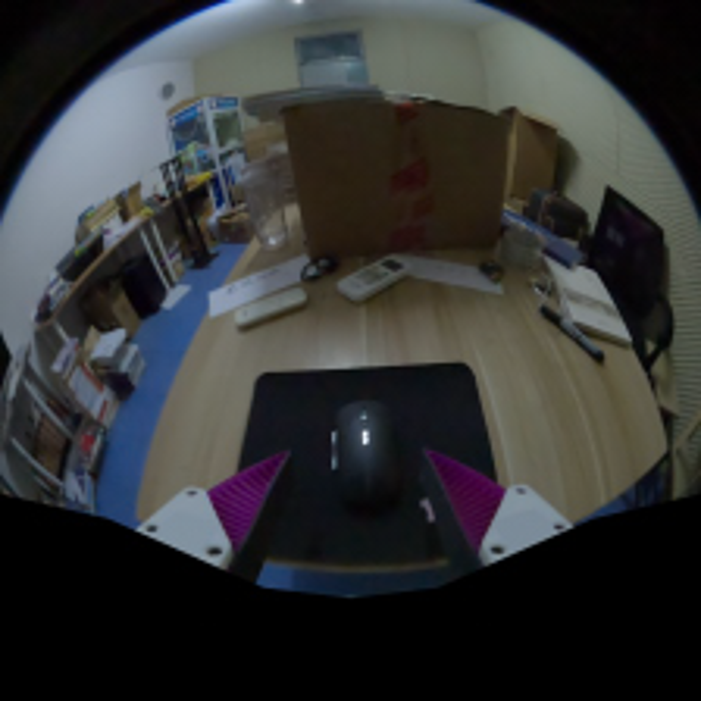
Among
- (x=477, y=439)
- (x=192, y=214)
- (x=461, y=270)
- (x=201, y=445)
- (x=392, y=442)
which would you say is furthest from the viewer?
(x=192, y=214)

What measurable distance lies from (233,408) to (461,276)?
411mm

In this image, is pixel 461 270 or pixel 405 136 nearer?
pixel 405 136

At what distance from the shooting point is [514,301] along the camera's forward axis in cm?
38.8

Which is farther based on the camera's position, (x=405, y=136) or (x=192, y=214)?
(x=192, y=214)

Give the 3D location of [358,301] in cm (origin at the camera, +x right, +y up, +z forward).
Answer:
(1.1, 7.3, 41.3)

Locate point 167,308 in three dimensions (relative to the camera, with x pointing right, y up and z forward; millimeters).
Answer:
(-1420, 322, 1753)

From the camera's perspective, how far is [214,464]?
0.821 feet

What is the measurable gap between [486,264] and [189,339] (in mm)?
1610

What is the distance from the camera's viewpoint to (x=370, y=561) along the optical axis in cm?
17.9

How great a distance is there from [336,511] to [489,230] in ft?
1.84

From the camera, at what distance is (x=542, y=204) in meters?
1.22

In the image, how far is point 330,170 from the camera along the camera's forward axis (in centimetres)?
37.8

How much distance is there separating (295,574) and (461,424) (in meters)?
0.23

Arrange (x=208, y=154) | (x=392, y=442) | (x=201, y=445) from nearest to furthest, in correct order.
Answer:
(x=392, y=442) → (x=201, y=445) → (x=208, y=154)

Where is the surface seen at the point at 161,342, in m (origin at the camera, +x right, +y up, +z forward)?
(-1.240, 0.047, 1.473)

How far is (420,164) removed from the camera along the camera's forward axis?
1.226ft

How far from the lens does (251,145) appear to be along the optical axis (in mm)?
2054

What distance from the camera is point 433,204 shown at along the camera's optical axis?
43.3cm

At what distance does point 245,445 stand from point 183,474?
3.52 inches

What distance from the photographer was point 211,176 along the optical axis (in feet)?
7.32

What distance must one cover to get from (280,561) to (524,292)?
518 mm

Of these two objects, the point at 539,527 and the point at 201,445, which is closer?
the point at 539,527
